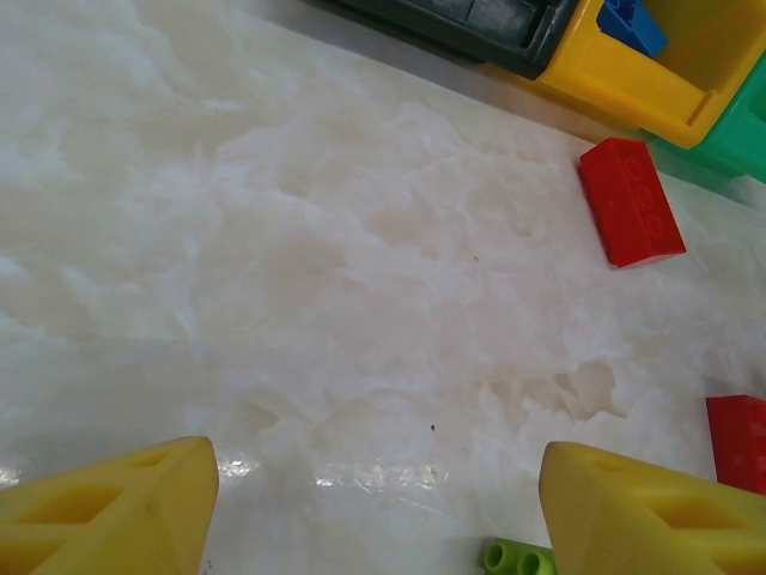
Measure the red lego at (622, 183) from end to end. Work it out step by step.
Real size: about 6.3 cm
Edges: (607, 139), (648, 258)
Size in pixels = sqrt((648 - 607)^2 + (258 - 139)^2) = 126 px
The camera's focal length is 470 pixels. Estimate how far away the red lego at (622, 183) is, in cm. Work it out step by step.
Distance = focal length * real size / size in pixels = 470 * 6.3 / 126 = 23.5 cm
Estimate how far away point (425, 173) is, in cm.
20.2
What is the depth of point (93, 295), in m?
0.130
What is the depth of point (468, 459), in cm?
17.0
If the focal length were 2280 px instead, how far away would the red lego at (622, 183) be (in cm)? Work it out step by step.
Distance = focal length * real size / size in pixels = 2280 * 6.3 / 126 = 114.0 cm
